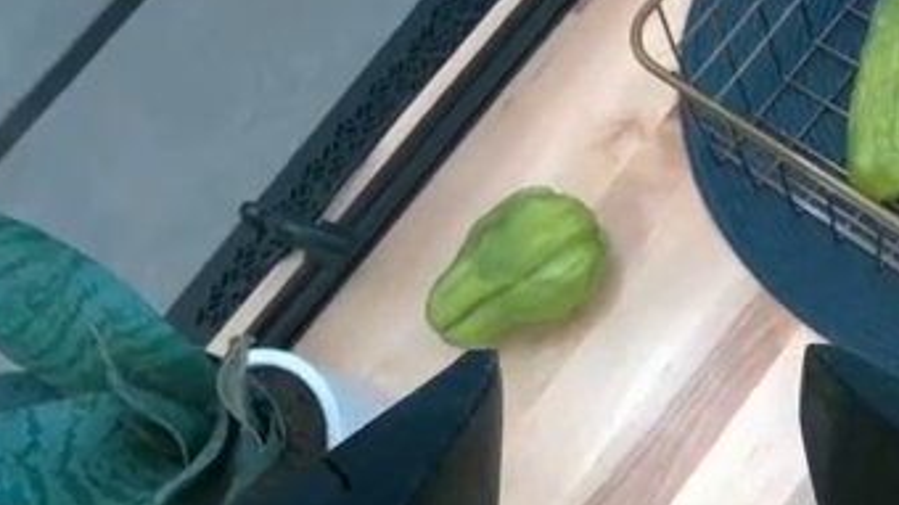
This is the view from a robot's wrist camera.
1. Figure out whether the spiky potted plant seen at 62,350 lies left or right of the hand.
left
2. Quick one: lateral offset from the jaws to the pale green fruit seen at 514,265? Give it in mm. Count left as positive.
40
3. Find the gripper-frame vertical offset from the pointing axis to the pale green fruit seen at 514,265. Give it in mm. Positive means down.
104
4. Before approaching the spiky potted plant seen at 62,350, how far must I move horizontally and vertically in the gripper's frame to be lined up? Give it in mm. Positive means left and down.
207, 97
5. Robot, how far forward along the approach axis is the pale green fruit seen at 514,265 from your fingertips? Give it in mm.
304
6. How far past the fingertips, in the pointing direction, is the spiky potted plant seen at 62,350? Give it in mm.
196
